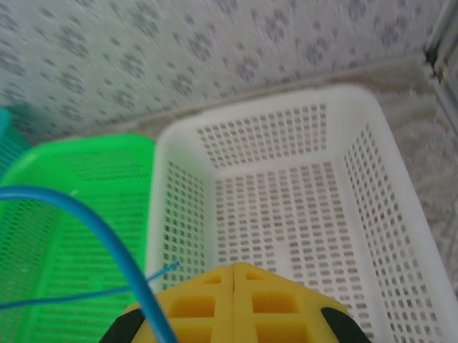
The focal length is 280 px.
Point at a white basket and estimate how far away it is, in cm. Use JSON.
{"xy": [271, 103], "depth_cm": 33.7}
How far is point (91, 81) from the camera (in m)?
0.470
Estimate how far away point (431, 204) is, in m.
0.342
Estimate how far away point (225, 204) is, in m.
0.404
